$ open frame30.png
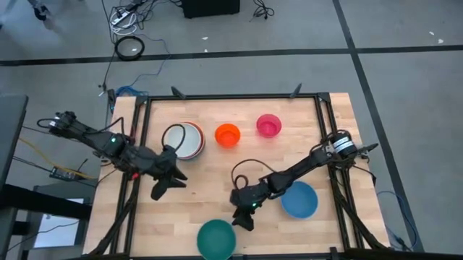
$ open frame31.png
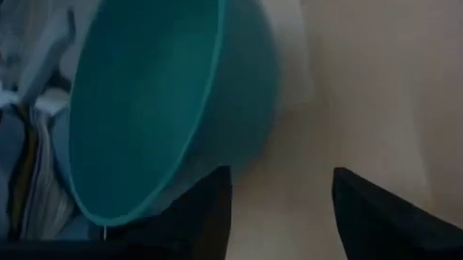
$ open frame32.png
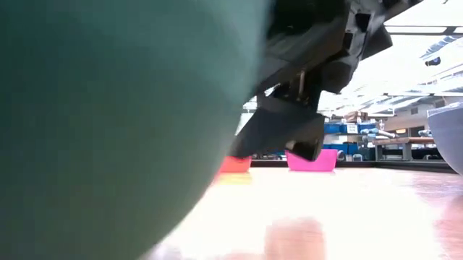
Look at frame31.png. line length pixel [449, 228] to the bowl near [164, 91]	189 mm.
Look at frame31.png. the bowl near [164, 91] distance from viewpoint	218 mm.
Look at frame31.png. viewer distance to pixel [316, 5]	169 mm.
